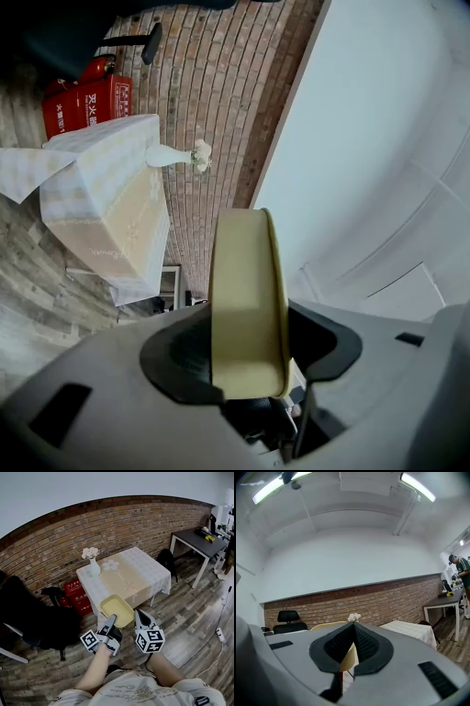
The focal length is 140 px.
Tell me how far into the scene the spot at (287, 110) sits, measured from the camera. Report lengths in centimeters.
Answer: The camera is 61.1 centimetres from the spot at (287, 110).
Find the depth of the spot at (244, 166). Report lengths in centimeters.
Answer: The spot at (244, 166) sits about 99.0 centimetres away.
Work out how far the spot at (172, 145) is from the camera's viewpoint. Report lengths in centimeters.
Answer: It's roughly 79.0 centimetres from the lens.
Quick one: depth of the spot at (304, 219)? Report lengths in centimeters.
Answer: 135.2 centimetres.
